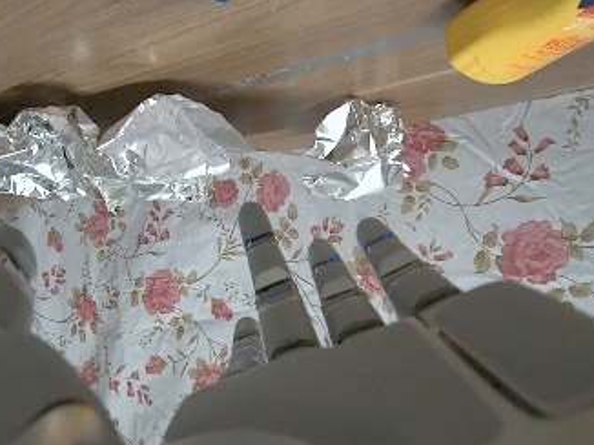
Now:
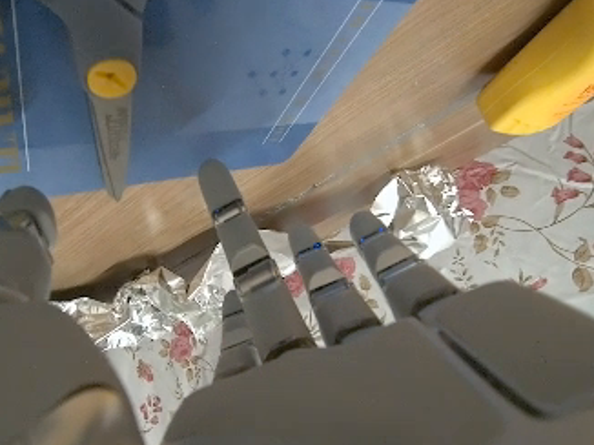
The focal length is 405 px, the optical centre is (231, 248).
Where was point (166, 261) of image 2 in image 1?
[84, 102]
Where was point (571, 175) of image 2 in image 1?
[507, 164]
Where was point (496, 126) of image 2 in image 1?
[455, 61]
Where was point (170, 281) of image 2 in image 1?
[82, 124]
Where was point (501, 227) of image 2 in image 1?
[431, 194]
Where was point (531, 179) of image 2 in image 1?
[472, 157]
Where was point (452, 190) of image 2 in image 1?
[398, 138]
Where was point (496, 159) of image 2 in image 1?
[449, 127]
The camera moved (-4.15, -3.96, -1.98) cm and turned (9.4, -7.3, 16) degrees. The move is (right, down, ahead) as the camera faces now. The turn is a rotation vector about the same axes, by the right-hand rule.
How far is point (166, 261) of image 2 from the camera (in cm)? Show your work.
Match in image 1: (84, 102)
Lens distortion: small, but non-square pixels can throw off triangulation
Depth ≈ 48.8 cm
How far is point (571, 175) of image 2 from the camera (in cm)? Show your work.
Match in image 1: (507, 164)
Lens distortion: small, but non-square pixels can throw off triangulation
Depth ≈ 55.1 cm
